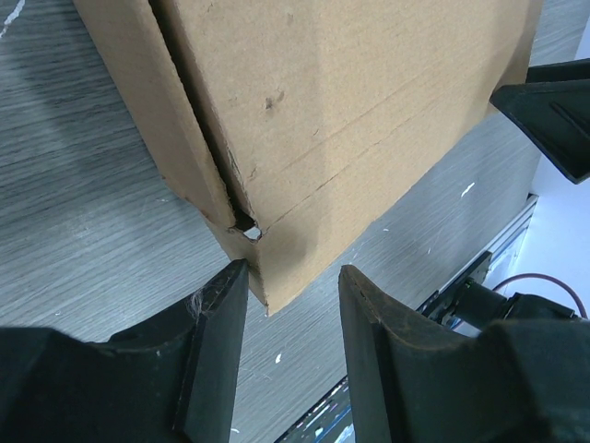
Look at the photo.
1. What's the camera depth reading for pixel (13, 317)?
Around 6.0 inches
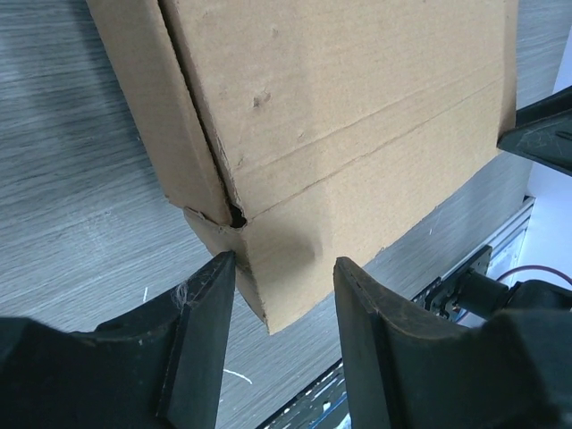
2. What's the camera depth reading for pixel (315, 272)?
Around 6.3 inches
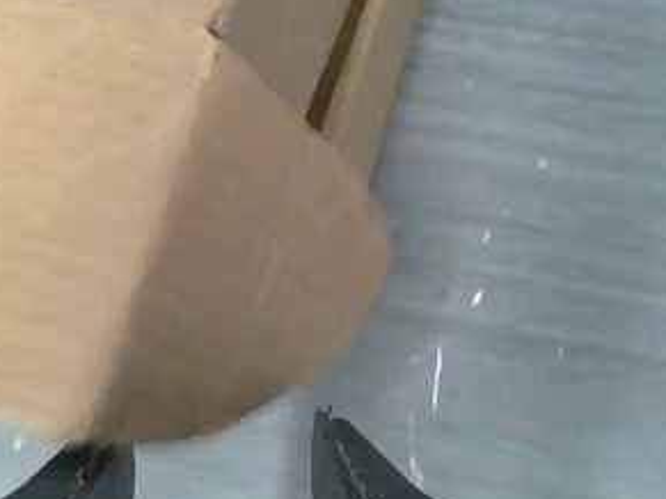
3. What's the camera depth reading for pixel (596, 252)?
Around 10.1 inches
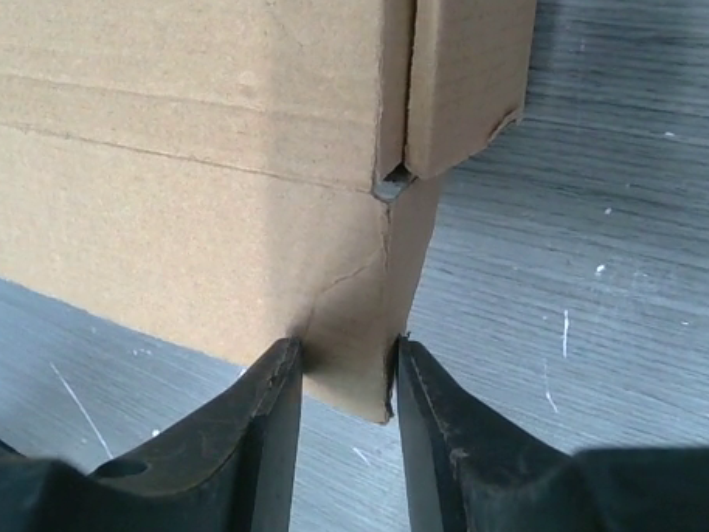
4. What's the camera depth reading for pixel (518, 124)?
Around 6.6 inches
